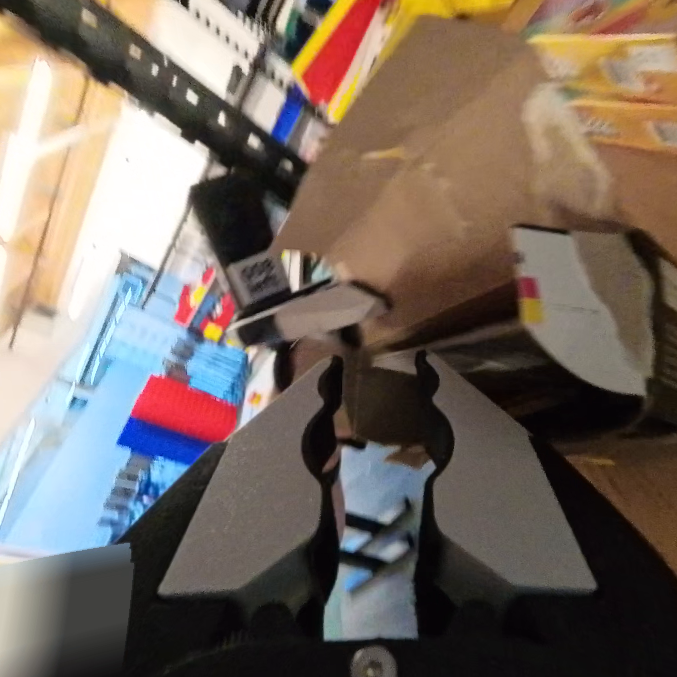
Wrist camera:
Q: Range to point (282,161)? No need to be exact.
A: About 38 centimeters.
Q: which is nearer, point (624,57) or point (190,27)
A: Point (624,57).
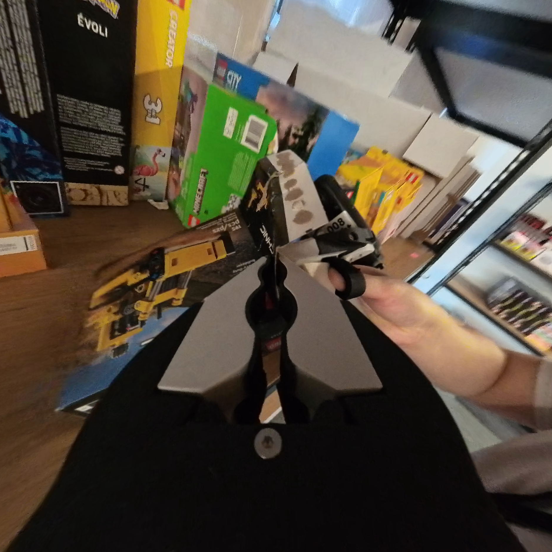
Q: Range to point (44,215)? No need to be exact.
A: About 27 centimeters.
Q: which is nearer, point (319,164) or point (314,252)
A: Point (314,252).
